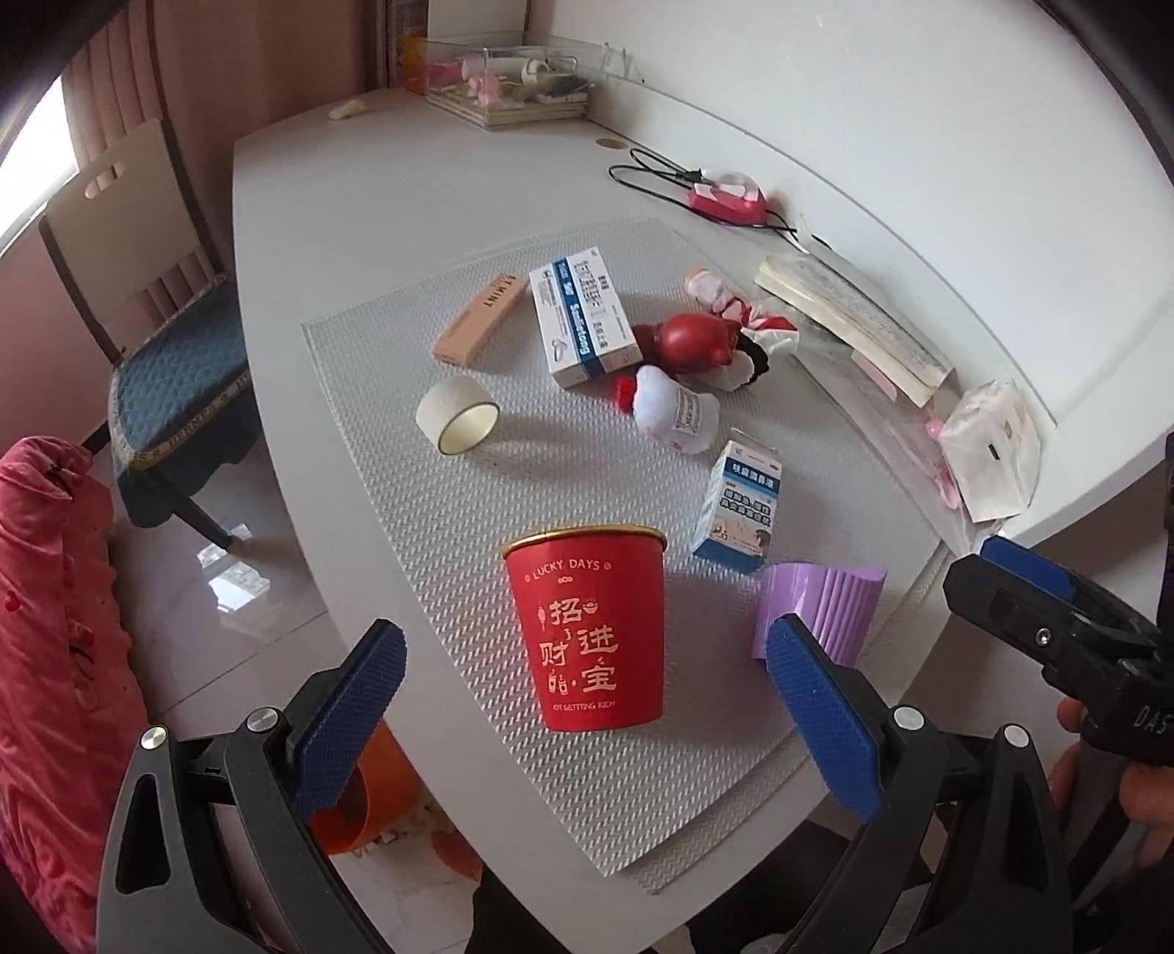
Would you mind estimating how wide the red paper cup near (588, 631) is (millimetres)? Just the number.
59
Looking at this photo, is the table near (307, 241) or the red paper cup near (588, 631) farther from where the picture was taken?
table
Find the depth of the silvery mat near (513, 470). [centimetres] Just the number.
25.2
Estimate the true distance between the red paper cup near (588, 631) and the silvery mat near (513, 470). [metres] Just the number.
0.117
